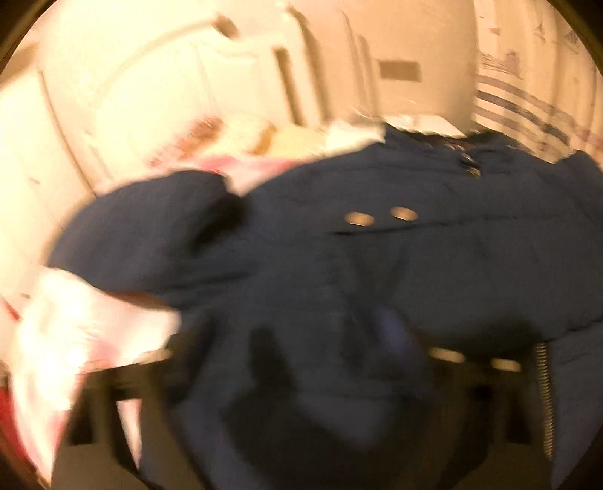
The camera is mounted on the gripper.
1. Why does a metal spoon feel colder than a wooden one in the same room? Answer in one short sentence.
Metal conducts heat away from your hand faster than wood does.
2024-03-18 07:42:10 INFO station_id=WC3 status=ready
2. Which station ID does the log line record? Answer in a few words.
WC3
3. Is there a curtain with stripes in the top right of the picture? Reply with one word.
Yes
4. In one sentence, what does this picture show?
A dark blue jacket with metal snaps and a zipper is held up in front of a bed with a pale headboard, with dark gripper fingers at the bottom of the view.
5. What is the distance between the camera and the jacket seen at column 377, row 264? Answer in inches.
Approx. 6.1 in
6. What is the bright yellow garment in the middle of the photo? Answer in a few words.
The garment is dark blue, not yellow.
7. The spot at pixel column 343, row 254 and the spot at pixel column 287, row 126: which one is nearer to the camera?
The spot at pixel column 343, row 254
